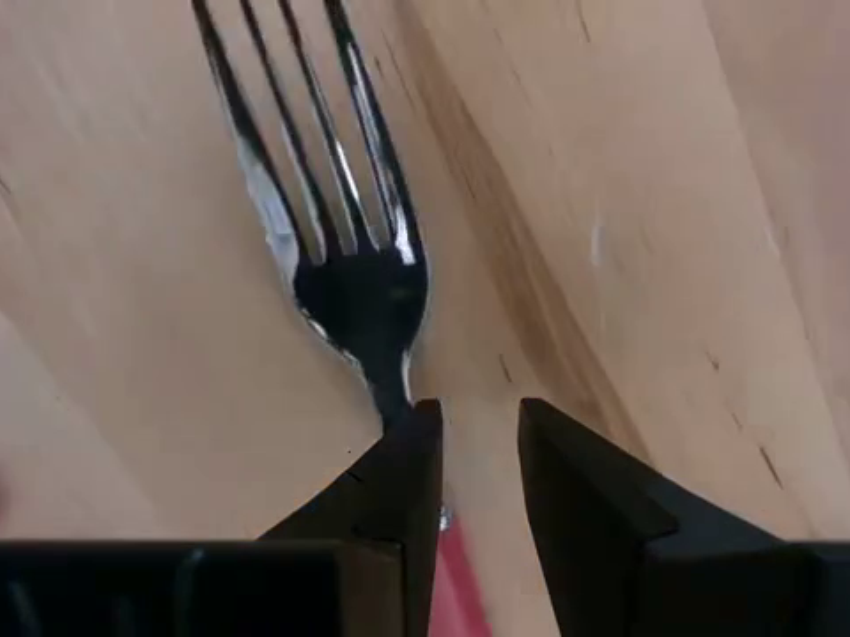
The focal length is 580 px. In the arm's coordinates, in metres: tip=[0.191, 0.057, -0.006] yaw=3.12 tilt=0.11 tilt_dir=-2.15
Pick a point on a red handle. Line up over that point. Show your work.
Red handle: pixel (457, 570)
Going straight down, the gripper lands at: (481, 403)
Offset right in the picture ≈ -0.005 m
Offset up in the picture ≈ -0.039 m
Picture right, in the arm's axes = (cos(yaw), sin(yaw)) = (cos(3.12), sin(3.12)) = (-1.000, 0.022)
Picture up, in the arm's axes = (-sin(yaw), cos(yaw)) = (-0.022, -1.000)
Move = offset right · picture right + offset up · picture up = -0.005 · (-1.000, 0.022) + (-0.039) · (-0.022, -1.000) = (0.006, 0.039) m
Target = tip + move = (0.191, 0.057) + (0.006, 0.039) = (0.197, 0.096) m
Length of the move = √(0.006² + 0.039²) = 0.039 m
Already lined up (within 0.02 m)? 0.039 ≥ 0.02, so no
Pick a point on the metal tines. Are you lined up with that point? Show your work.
Metal tines: pixel (347, 190)
Going straight down, the gripper lands at: (481, 403)
Offset right in the picture ≈ -0.026 m
Offset up in the picture ≈ 0.042 m
Picture right, in the arm's axes = (cos(yaw), sin(yaw)) = (cos(3.12), sin(3.12)) = (-1.000, 0.022)
Picture up, in the arm's axes = (-sin(yaw), cos(yaw)) = (-0.022, -1.000)
Move = offset right · picture right + offset up · picture up = -0.026 · (-1.000, 0.022) + 0.042 · (-0.022, -1.000) = (0.025, -0.043) m
Target = tip + move = (0.191, 0.057) + (0.025, -0.043) = (0.216, 0.014) m
Length of the move = √(0.025² + (-0.043)²) = 0.050 m
Lined up (within 0.02 m)? 0.050 ≥ 0.02, so no
